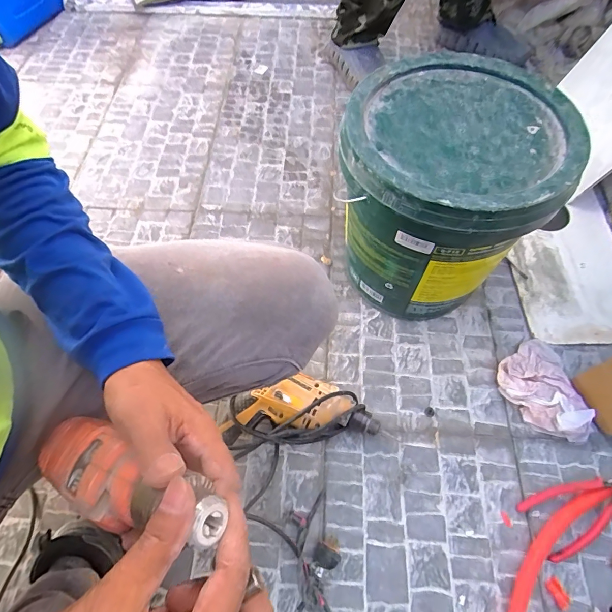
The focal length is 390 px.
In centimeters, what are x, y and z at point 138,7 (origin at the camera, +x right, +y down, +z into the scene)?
(-54.1, -96.3, 126.2)

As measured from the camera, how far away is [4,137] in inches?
11.50

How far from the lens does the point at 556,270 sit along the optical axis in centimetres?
77.8

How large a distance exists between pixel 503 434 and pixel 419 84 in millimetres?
553

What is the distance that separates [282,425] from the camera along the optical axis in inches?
23.54

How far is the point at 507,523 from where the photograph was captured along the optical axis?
0.575m

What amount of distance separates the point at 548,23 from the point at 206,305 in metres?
1.369

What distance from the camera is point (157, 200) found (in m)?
0.885

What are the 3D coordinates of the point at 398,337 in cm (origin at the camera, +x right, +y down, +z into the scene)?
(17.1, 5.8, 72.0)

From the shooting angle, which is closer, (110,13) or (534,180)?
(534,180)

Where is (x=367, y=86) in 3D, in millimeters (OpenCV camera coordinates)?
(83, -298, 529)

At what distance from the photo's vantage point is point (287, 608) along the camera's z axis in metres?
0.524

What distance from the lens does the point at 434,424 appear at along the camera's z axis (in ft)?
2.118

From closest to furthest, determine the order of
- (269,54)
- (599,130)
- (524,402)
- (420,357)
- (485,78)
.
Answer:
(485,78)
(524,402)
(420,357)
(599,130)
(269,54)

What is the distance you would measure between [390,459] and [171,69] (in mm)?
1194

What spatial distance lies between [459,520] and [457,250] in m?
0.395

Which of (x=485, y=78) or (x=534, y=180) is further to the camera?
(x=485, y=78)

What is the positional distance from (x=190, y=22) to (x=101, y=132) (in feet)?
1.787

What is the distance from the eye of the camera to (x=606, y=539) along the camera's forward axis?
558 mm

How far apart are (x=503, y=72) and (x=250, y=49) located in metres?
0.904

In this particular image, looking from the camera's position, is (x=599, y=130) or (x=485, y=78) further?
(x=599, y=130)

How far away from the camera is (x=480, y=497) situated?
58.9 cm

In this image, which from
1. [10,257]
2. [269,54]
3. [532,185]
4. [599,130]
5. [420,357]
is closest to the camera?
[10,257]
